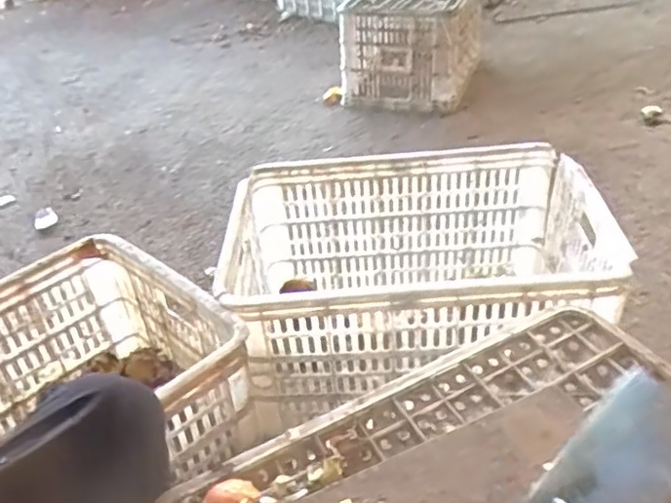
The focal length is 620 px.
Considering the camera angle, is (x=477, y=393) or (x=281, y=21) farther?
(x=281, y=21)

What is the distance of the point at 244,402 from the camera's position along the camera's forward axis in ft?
2.324

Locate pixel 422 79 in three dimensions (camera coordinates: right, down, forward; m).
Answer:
(0.205, -0.405, 1.454)

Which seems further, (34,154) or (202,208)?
(34,154)

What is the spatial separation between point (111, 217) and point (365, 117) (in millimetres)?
689

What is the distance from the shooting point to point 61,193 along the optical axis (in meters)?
1.205

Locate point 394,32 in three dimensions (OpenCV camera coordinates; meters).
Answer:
(0.129, -0.480, 1.353)

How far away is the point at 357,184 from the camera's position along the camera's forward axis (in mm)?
924

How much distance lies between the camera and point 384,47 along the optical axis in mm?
1324

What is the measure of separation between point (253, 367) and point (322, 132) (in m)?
0.941

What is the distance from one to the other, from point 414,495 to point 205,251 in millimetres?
709

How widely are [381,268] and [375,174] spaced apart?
0.591 feet

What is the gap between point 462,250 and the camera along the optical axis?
1.006 metres

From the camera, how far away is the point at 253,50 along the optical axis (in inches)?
51.15

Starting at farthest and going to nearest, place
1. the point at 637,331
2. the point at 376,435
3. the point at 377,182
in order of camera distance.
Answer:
the point at 637,331 → the point at 377,182 → the point at 376,435

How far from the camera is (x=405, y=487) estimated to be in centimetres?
50.4

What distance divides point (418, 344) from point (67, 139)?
37.26 inches

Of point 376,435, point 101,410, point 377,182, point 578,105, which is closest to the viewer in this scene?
point 101,410

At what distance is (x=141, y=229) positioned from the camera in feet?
3.783

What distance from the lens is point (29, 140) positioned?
1.242 metres

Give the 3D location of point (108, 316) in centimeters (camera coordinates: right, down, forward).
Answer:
(-31.0, 8.9, 83.9)

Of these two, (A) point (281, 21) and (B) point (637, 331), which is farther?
(A) point (281, 21)

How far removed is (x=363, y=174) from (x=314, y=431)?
0.457 m
